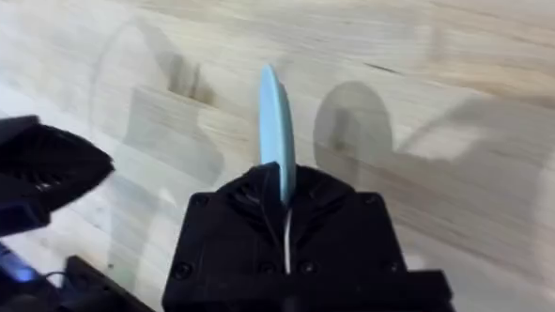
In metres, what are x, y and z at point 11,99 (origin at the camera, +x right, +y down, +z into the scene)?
(-0.458, -0.098, 0.595)

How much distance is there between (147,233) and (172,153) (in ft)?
0.39

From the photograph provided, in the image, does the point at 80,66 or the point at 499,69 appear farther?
the point at 80,66

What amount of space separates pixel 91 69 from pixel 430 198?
19.03 inches

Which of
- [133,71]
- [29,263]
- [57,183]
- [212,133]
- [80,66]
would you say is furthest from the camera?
[29,263]

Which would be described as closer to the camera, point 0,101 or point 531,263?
point 531,263

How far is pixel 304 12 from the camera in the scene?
352 millimetres

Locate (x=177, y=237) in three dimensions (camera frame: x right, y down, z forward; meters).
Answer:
(-0.129, 0.104, 0.446)

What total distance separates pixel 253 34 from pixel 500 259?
1.065 feet

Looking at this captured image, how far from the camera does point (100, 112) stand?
49.9cm

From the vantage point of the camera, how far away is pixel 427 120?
30.8 cm

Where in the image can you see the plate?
(271, 123)

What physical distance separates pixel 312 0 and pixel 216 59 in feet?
0.43

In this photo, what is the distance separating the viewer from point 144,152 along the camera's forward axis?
1.524ft

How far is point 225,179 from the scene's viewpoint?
409 mm

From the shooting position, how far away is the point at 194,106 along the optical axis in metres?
0.42

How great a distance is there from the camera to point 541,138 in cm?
27.1

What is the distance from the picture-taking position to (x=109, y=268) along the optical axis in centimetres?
50.5
